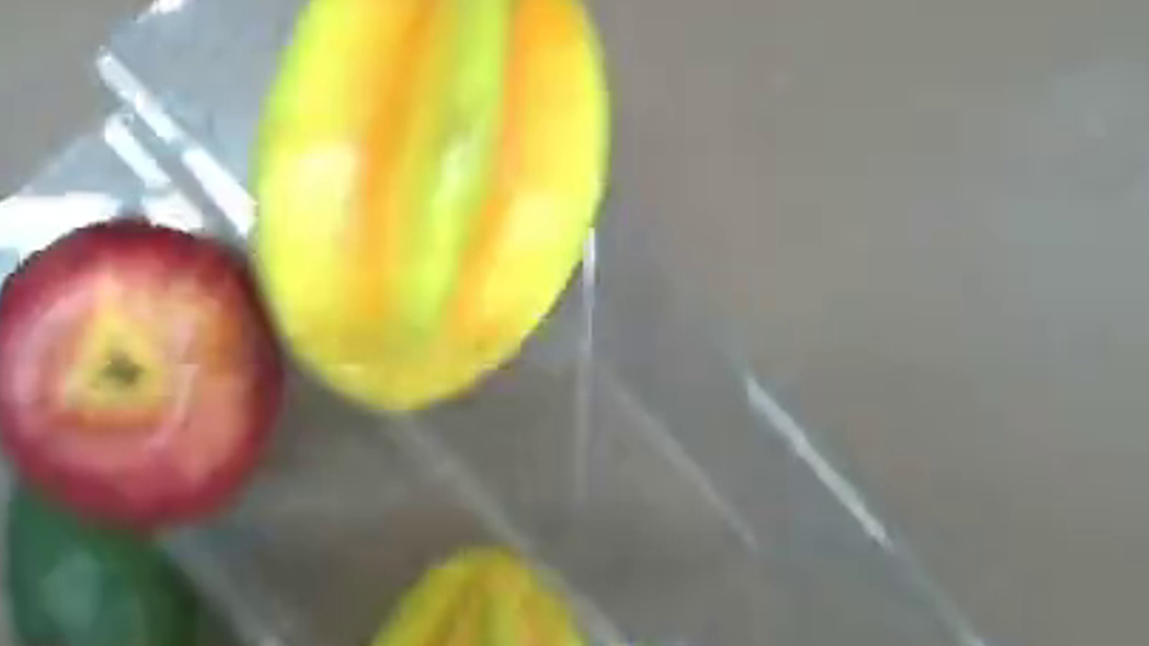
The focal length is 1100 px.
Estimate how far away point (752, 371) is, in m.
0.45
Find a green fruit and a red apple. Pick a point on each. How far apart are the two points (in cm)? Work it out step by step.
Green fruit: pixel (92, 590), depth ≈ 33.7 cm
Red apple: pixel (129, 368), depth ≈ 26.3 cm
Offset across the image ≈ 7.8 cm
Depth offset = 33.7 - 26.3 = 7.4 cm
Total distance = √(offset across the image² + depth offset²) = √(7.8² + 7.4²) = 10.8 cm
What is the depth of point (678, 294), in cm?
44.1
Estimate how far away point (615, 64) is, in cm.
43.4
